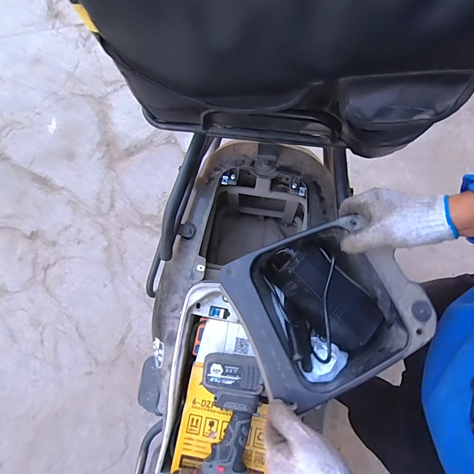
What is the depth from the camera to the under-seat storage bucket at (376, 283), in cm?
47.5
